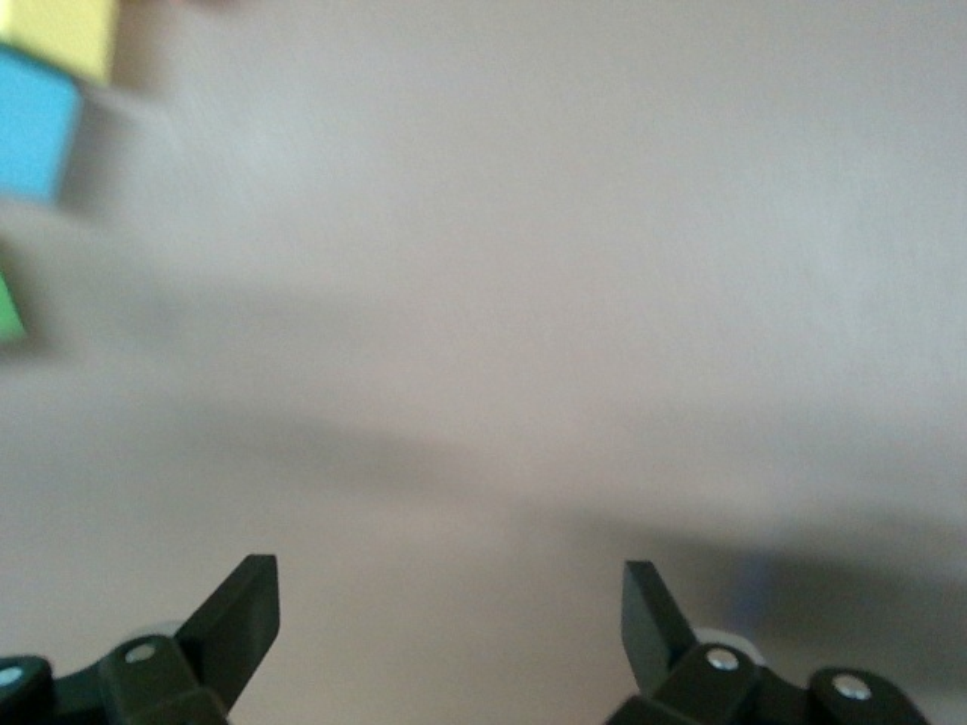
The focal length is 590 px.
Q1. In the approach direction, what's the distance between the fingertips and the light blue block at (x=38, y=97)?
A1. 130 millimetres

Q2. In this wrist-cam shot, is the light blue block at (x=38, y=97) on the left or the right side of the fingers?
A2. left

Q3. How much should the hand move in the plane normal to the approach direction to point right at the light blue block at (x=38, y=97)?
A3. 205 millimetres to the left / 181 millimetres up

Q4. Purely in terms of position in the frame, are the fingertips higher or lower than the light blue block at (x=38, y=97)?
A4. lower

